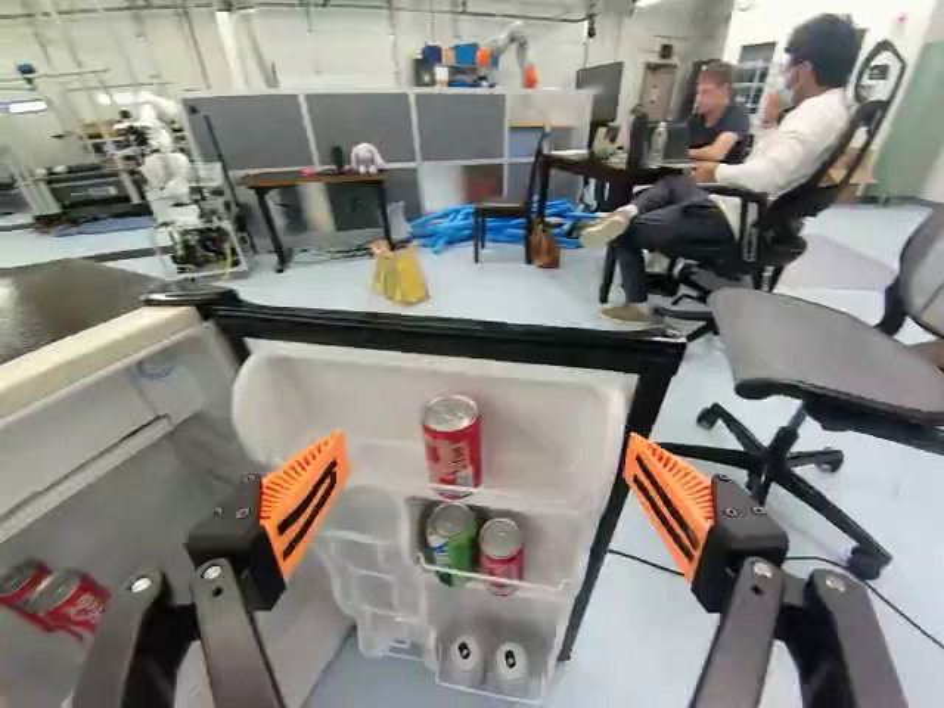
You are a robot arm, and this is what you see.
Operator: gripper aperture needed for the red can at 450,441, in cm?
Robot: about 5.6 cm
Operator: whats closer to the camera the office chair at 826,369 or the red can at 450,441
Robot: the red can
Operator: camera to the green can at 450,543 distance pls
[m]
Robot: about 0.433 m
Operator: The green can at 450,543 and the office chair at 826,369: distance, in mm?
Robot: about 817 mm
